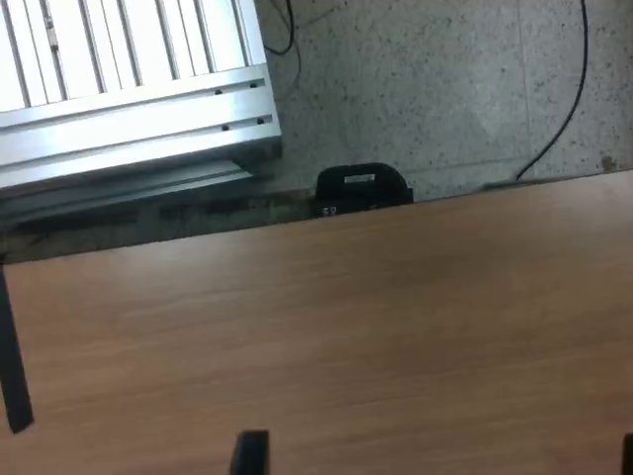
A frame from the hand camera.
[INFO] relative depth the surface at column 56, row 223 wrt the surface at column 265, row 89 (cm): 73.7
[INFO] relative depth the surface at column 374, row 126 wrt the surface at column 287, row 230 (cm): 70.2
[INFO] relative depth the surface at column 606, row 114 wrt the surface at column 607, row 444 (cm): 70.5
[INFO] the surface at column 356, row 358 z distance from camera (cm): 58.0
[INFO] real distance the surface at column 56, row 223 to the surface at column 356, row 358 (cm): 89.2
[INFO] measured distance the surface at column 287, row 230 to the surface at column 374, row 126 (cm): 75.4
